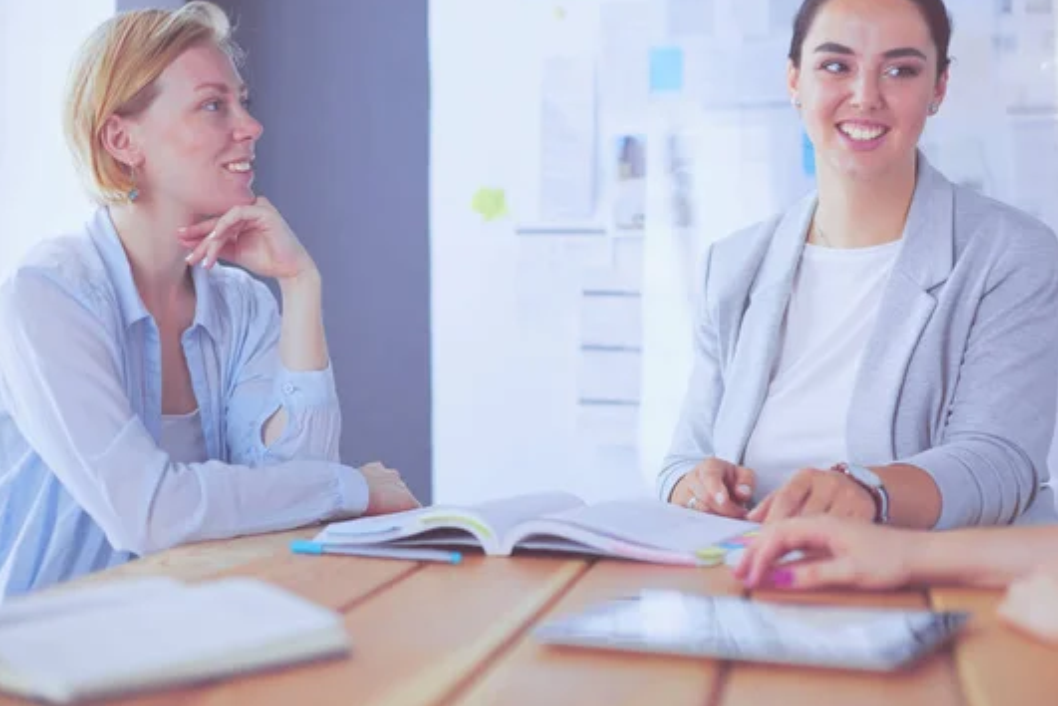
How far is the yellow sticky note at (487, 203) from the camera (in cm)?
307.4
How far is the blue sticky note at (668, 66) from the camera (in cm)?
296.3
